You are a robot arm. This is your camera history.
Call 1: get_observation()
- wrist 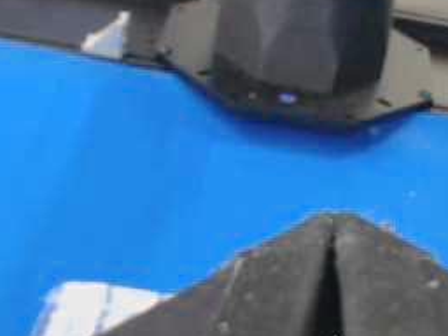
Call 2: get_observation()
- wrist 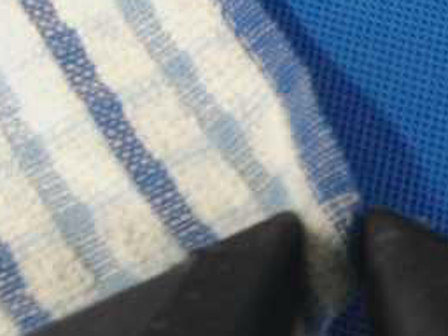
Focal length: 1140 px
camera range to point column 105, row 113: 17.8 cm
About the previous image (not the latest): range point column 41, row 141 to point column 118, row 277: 14.7 cm
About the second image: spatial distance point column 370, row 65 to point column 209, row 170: 2.9 cm
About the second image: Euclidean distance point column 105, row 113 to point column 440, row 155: 5.2 cm
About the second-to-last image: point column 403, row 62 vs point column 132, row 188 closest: Point column 132, row 188
